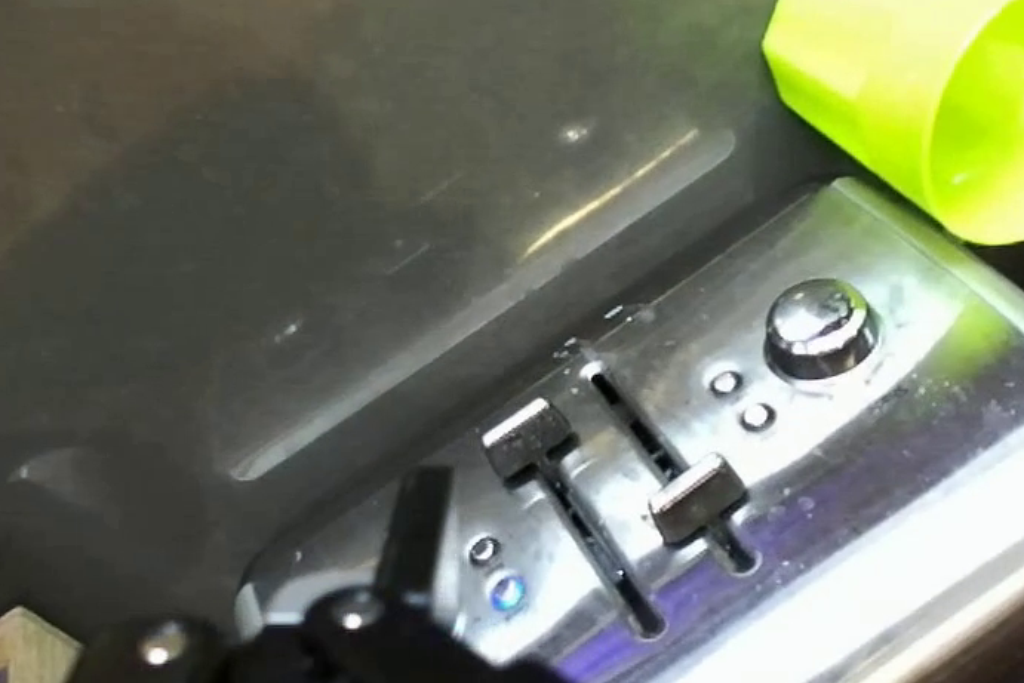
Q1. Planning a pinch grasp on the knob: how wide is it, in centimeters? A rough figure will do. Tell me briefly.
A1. It's about 3 cm across.

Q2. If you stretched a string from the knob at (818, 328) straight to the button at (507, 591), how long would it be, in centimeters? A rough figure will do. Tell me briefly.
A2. 13 cm

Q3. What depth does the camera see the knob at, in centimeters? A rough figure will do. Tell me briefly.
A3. 35 cm, roughly.

